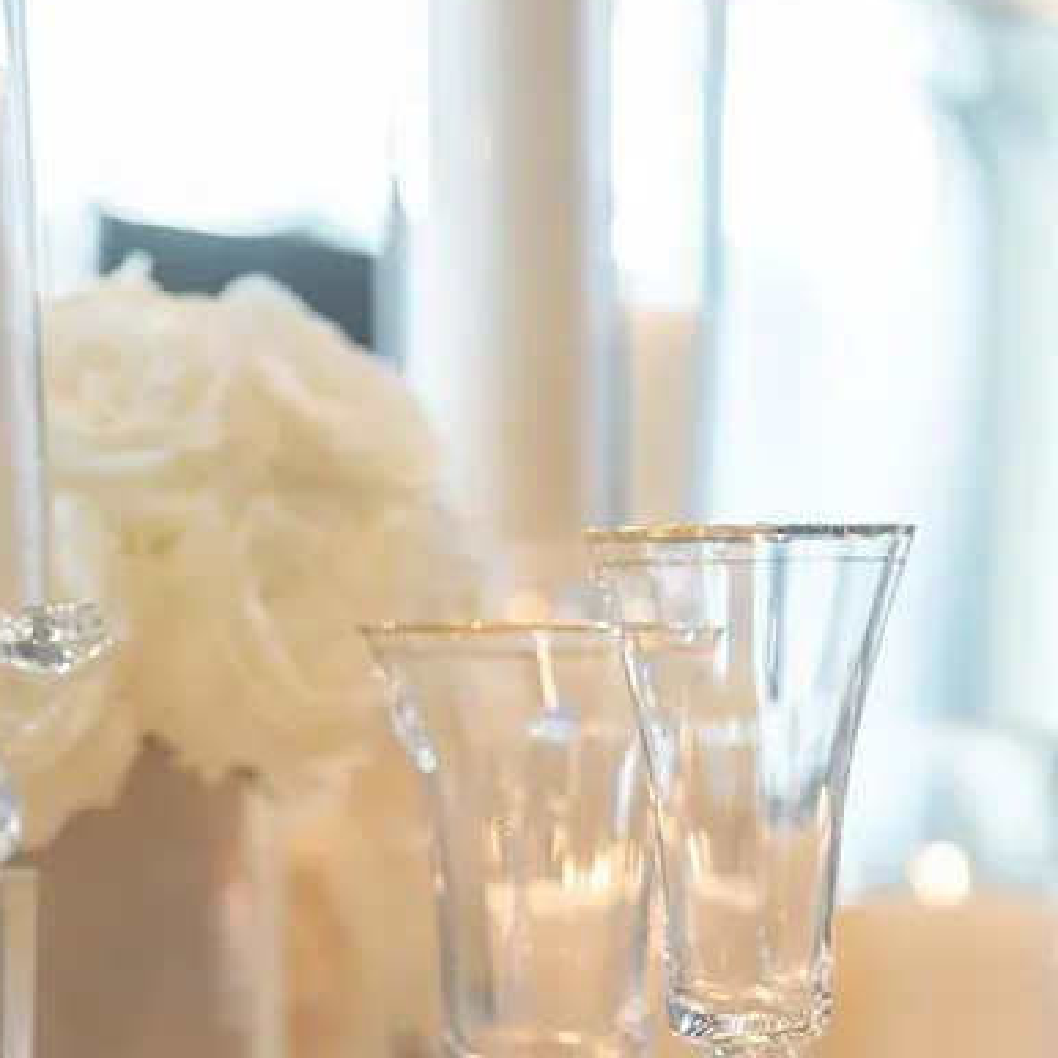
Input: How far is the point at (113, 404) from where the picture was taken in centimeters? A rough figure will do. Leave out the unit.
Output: 155
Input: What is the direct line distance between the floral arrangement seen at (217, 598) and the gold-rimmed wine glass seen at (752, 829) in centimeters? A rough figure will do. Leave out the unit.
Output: 25
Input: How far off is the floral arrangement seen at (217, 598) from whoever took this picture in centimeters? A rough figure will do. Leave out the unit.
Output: 153
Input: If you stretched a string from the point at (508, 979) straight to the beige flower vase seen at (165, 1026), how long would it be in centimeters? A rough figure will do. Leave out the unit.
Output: 17
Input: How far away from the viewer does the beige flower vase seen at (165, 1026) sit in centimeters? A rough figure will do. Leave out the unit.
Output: 155
